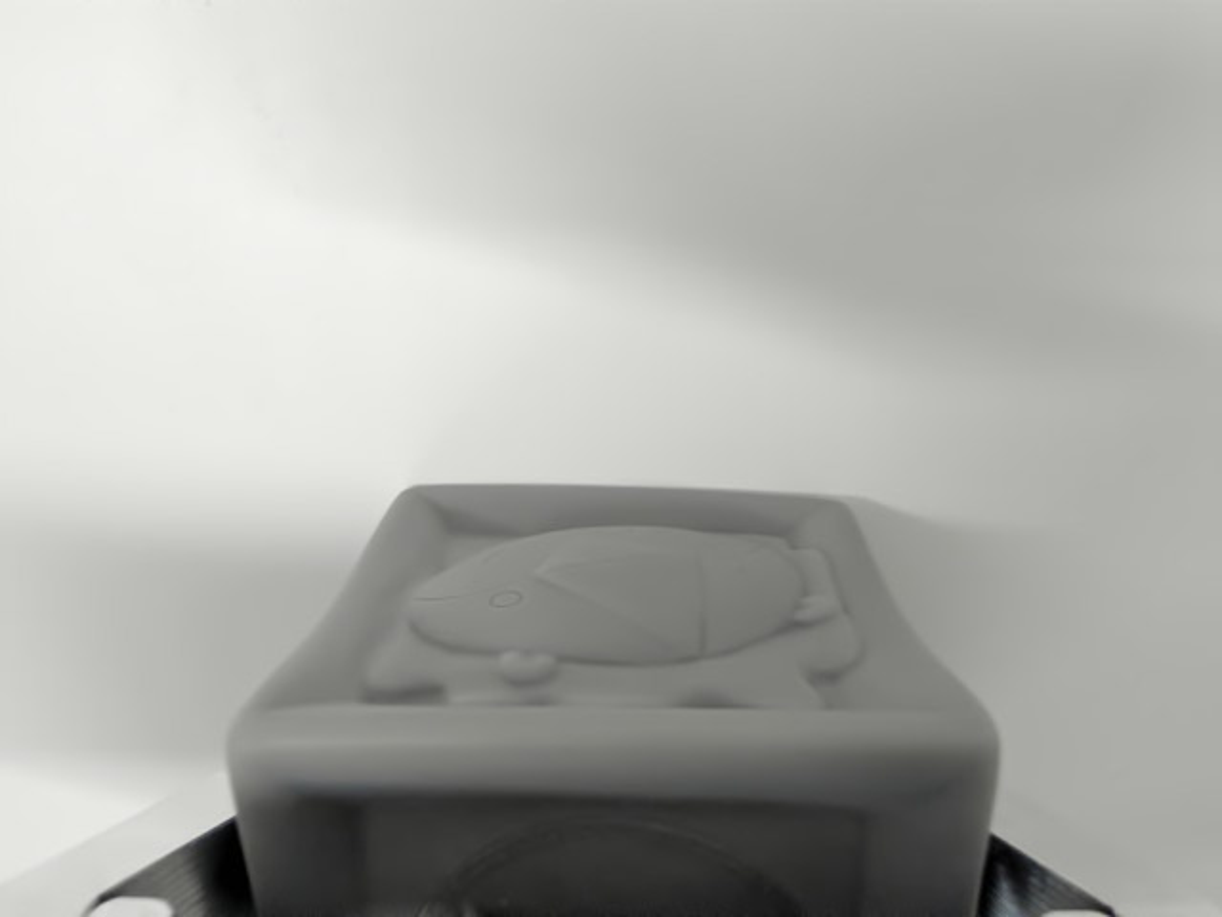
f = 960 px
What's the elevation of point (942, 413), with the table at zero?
0.0 cm
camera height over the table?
11.3 cm
